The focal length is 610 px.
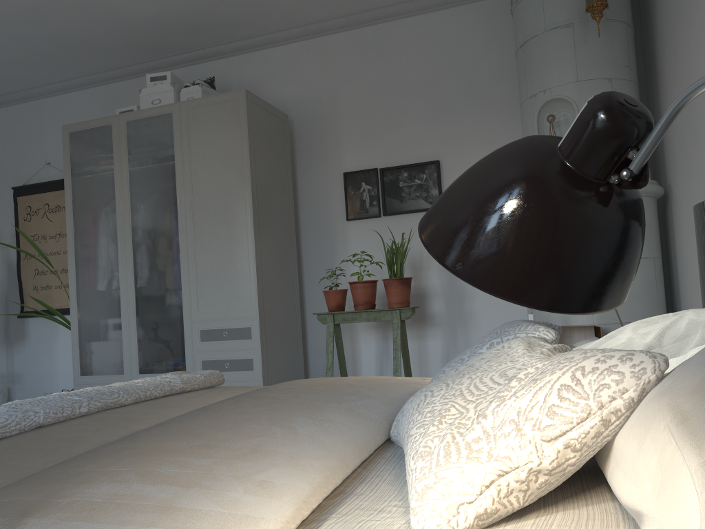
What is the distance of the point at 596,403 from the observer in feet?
2.42

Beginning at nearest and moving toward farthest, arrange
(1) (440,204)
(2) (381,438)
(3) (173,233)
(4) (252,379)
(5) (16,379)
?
(1) (440,204) → (2) (381,438) → (4) (252,379) → (5) (16,379) → (3) (173,233)

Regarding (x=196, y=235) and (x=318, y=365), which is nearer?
(x=196, y=235)

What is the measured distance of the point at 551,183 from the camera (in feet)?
1.22

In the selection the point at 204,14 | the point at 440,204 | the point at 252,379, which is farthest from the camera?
the point at 204,14

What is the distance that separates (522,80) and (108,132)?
5.37 m

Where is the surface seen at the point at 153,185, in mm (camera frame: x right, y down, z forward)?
(-2250, -1016, 6891)

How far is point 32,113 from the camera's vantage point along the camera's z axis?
5275 millimetres

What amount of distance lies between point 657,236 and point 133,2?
342 cm

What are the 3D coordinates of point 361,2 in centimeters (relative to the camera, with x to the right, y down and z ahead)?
(6, -182, 408)

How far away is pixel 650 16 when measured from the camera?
3362 millimetres

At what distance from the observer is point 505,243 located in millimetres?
378

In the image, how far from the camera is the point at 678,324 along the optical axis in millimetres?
1080

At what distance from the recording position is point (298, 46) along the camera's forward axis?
14.6 feet

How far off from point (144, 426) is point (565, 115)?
2.72m

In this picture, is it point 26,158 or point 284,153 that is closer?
point 284,153

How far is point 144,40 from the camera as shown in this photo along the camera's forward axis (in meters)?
4.42

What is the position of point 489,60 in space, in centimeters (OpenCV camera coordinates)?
(90, -141, 400)

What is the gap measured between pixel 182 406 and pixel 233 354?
2.02 metres

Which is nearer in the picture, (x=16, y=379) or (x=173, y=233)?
(x=16, y=379)

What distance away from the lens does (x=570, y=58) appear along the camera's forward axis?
3.15 meters

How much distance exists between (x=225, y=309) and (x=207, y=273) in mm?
260

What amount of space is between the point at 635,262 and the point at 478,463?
1.38 ft
